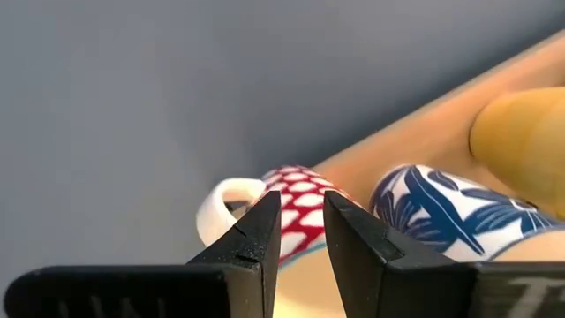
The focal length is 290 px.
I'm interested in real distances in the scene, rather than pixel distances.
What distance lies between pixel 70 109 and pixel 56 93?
0.048ft

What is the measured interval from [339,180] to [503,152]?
117 mm

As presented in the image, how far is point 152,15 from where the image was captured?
0.21 metres

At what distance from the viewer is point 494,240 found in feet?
0.46

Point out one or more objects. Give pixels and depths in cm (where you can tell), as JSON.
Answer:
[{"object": "blue-leaf patterned mug", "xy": [441, 216], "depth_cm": 16.6}, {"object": "red-and-white patterned mug", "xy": [300, 191]}, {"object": "yellow mug", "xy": [521, 132], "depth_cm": 19.2}]

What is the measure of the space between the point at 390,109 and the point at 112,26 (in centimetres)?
23.6

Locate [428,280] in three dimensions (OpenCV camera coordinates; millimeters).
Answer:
(23, 19, 44)

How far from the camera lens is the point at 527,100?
0.20 metres

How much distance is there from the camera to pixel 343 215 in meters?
0.08

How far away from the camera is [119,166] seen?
0.779 ft

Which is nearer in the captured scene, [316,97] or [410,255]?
[410,255]

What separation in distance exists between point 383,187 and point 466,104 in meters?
0.10

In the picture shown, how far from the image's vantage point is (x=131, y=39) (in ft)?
0.69

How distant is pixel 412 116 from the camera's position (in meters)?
0.23

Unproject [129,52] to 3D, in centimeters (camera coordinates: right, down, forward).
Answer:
(-11.3, -8.0, 21.4)

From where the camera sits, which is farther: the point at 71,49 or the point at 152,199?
the point at 152,199

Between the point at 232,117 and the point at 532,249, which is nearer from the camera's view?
the point at 532,249

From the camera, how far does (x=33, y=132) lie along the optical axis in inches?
8.60
